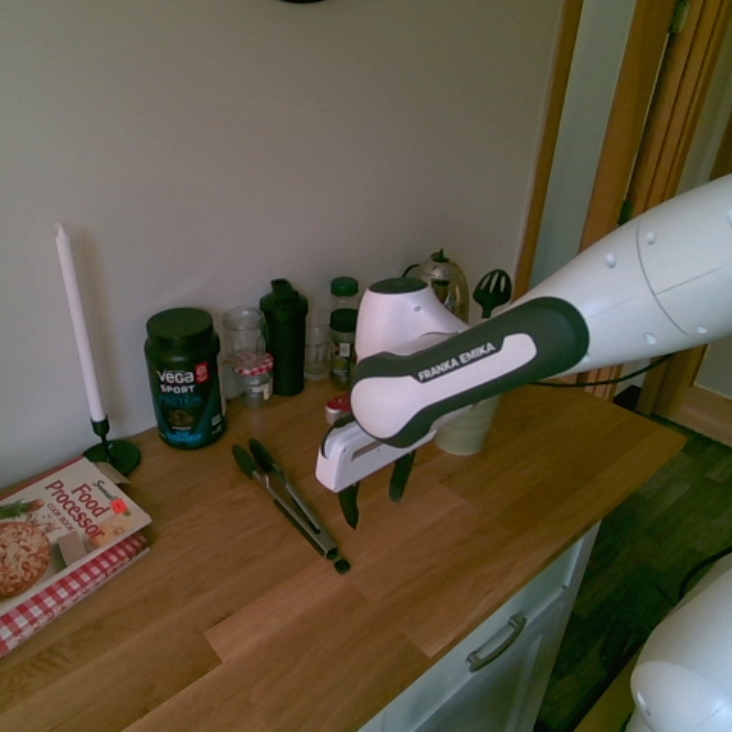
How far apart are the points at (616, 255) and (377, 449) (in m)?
0.40
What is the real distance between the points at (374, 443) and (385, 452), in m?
0.03
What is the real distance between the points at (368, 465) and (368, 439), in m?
0.04
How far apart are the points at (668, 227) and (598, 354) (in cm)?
10.4
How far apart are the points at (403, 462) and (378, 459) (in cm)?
7.4
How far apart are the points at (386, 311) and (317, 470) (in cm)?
22.6
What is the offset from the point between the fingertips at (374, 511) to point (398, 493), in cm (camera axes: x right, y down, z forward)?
3.6, -2.5, 0.7
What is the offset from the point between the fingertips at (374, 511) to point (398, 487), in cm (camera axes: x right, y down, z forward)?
3.6, -3.4, 0.3
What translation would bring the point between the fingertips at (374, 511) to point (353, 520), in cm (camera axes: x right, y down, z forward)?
-3.5, 0.3, -4.0
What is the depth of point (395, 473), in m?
0.88
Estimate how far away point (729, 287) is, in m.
0.41
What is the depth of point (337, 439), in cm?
74.3
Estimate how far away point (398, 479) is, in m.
0.88
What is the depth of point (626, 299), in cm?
45.5
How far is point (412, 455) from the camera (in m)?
0.86
